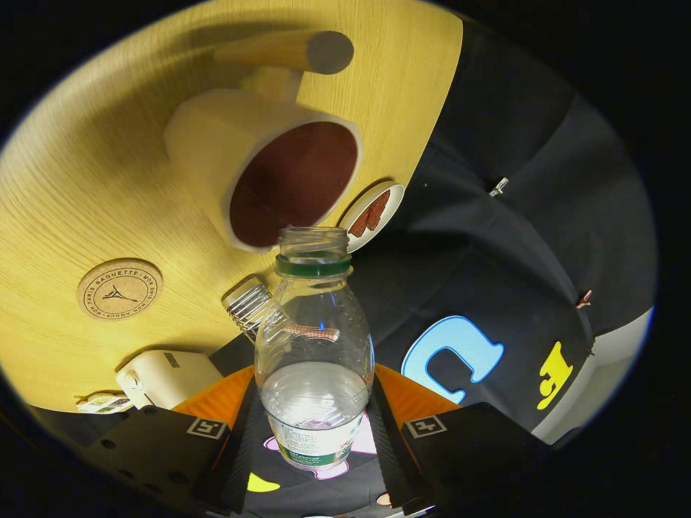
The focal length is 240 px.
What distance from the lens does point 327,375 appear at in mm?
92

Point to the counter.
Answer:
(69, 201)

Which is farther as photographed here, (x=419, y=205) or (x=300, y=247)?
(x=419, y=205)

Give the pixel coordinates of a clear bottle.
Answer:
(313, 346)

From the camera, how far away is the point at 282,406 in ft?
0.295

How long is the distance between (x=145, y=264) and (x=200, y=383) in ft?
0.830

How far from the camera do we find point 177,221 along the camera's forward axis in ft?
0.674

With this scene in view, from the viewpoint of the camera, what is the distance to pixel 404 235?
0.770 m

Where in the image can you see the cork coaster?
(119,290)

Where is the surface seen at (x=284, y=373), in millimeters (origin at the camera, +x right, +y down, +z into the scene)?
(-26, 59, 92)

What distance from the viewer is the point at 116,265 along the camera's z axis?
6.18 inches

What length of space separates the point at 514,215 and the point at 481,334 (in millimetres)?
568

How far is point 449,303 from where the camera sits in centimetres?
66.9

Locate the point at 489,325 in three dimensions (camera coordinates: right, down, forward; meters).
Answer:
(0.484, 0.241, 0.646)

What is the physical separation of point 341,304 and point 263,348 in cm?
4.5

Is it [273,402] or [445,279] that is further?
[445,279]

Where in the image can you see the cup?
[270, 173]

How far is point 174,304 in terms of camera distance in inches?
11.21

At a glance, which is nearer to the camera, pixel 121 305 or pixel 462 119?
pixel 121 305

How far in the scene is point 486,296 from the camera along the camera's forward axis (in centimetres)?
69.5

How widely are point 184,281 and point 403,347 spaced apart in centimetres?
55.3
